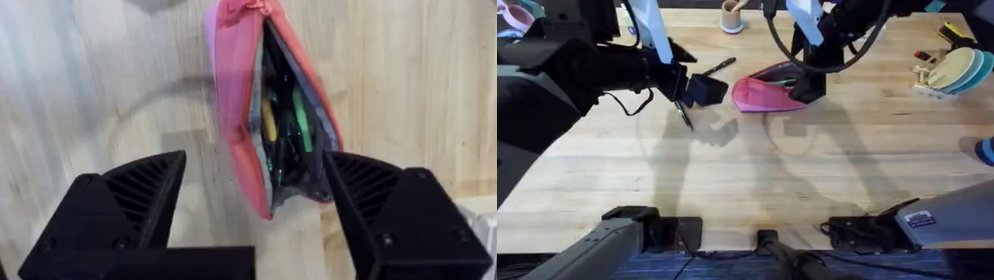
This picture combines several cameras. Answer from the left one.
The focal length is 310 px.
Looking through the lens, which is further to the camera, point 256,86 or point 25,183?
point 25,183

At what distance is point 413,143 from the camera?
0.374m

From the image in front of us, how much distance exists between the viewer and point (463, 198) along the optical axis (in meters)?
0.398

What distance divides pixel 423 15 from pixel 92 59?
361 mm

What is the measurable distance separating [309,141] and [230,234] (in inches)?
6.14

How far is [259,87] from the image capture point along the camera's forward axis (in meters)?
0.253

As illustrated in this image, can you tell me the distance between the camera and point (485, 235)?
1.214 feet

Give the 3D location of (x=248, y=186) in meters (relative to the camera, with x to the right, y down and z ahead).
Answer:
(0.000, 0.044, 0.284)

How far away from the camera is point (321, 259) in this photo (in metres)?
0.402

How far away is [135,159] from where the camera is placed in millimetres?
344

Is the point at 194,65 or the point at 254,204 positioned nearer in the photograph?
the point at 254,204

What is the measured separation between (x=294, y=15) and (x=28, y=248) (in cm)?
40.3

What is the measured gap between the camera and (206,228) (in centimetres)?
37.4

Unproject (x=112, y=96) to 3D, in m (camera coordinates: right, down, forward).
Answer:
(-0.145, -0.047, 0.325)

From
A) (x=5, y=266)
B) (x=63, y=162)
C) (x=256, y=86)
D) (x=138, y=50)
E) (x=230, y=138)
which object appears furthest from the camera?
(x=5, y=266)

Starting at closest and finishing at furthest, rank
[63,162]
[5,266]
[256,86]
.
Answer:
[256,86]
[63,162]
[5,266]

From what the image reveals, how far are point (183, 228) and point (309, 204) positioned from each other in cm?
15.6

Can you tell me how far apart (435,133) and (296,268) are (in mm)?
245

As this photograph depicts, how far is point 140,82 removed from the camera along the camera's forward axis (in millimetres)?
324

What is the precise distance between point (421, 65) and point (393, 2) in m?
0.080

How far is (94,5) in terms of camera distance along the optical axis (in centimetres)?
30.2

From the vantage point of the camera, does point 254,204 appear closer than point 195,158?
Yes

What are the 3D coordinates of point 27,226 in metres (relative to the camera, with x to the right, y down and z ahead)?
(-0.253, 0.099, 0.351)
